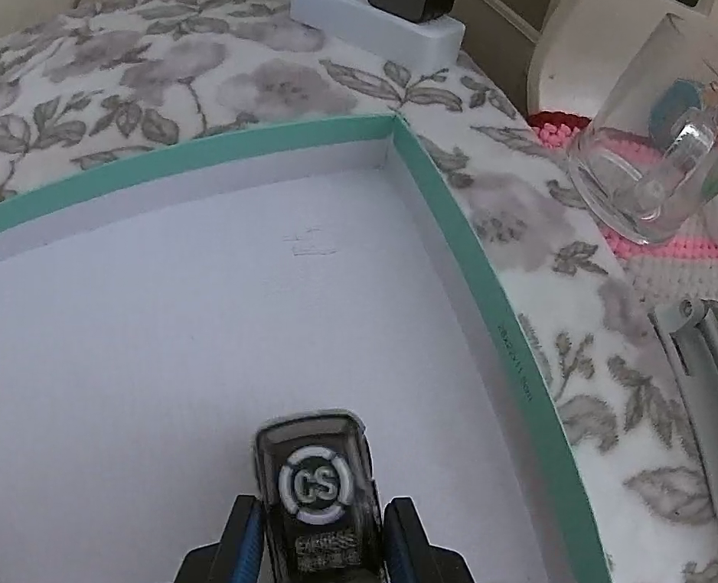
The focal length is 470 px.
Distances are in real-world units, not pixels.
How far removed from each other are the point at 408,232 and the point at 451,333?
48mm

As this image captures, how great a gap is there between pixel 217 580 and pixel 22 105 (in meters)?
0.32

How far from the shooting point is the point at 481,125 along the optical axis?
0.824 ft

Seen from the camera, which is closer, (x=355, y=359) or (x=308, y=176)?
(x=355, y=359)

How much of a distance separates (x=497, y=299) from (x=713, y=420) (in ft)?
0.44

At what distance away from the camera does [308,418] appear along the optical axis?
4.46 inches

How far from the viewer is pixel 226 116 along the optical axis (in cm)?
23.2

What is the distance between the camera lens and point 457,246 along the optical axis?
0.17 m

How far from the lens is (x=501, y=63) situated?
368mm

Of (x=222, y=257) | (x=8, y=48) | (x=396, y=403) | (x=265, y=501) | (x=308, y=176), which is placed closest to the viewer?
(x=265, y=501)

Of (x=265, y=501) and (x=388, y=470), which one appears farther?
(x=388, y=470)

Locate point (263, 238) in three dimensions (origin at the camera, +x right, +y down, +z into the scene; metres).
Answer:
(-0.038, -0.022, 0.186)

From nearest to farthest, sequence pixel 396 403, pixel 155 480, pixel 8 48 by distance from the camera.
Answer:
1. pixel 155 480
2. pixel 396 403
3. pixel 8 48

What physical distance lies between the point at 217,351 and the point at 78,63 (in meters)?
0.26

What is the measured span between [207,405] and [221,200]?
3.60 inches

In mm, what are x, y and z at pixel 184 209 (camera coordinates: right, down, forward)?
(-73, -37, 191)

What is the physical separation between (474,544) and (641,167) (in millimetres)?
241

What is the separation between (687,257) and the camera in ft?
0.80

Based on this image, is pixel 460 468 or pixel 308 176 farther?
pixel 308 176

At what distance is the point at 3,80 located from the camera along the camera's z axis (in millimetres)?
258

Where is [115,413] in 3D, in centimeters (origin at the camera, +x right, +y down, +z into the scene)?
(-8.3, 3.9, 14.1)

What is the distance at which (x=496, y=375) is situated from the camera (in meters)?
0.16

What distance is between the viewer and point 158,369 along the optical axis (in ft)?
0.50
